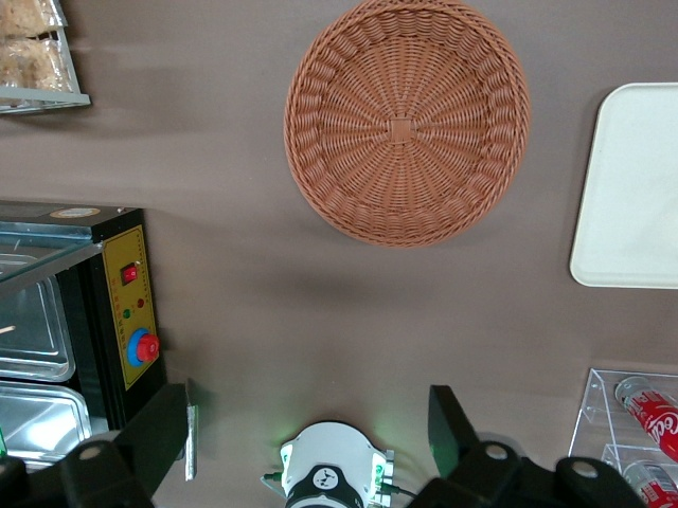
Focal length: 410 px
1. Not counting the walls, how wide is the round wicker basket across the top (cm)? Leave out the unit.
27.5
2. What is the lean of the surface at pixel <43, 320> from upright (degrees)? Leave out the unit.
85
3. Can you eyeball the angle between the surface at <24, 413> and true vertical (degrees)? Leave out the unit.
89
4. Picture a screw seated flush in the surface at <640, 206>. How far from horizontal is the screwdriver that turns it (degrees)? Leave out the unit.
90
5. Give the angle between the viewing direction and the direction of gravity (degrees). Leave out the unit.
20
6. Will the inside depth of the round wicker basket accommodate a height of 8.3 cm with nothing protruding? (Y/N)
N
